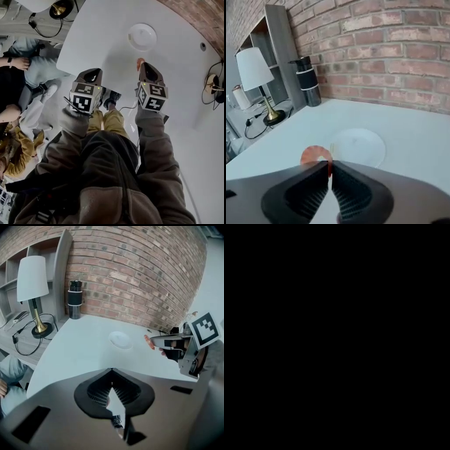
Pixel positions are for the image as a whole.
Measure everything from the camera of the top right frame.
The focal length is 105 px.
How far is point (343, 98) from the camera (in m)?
0.548
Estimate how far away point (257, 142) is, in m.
0.366
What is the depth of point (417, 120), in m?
0.310
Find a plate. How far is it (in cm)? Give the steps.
Pixel: (358, 146)
Edge pixels: (331, 140), (385, 150)
Apparent size = √((385 − 331)² + (150 − 140)²) = 55 px
Physical size ≈ 15.1 cm
Depth = focal length × physical size / apparent size = 105 × 15.1 / 55 = 28.8 cm
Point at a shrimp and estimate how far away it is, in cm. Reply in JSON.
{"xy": [314, 154], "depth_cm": 11.6}
